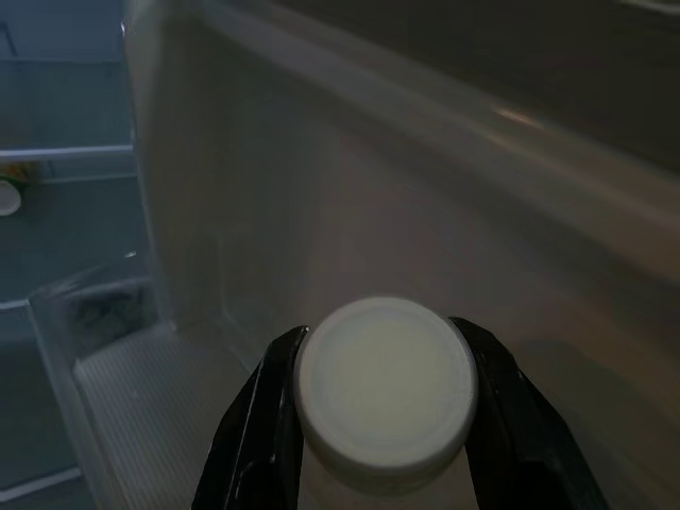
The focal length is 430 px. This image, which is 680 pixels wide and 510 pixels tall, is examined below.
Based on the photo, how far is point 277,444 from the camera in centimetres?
6.8

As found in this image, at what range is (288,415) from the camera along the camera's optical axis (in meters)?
0.074

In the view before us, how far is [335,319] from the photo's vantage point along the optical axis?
0.089 m

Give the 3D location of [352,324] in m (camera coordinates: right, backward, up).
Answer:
(0.002, -0.087, -0.015)

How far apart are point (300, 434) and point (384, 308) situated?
0.096ft

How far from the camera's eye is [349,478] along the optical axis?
7.5cm

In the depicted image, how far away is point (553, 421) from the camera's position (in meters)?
0.072

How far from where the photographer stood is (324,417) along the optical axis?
0.075 m

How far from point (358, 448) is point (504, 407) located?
25 mm

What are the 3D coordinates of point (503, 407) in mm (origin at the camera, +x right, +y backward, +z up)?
(27, -72, -26)

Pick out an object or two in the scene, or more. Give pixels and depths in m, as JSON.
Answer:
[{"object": "white-capped bottle", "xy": [385, 383], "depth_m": 0.078}]

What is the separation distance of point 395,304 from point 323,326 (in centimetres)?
1.6

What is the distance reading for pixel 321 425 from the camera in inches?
2.90

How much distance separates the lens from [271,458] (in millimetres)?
66

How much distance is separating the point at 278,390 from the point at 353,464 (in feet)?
0.058
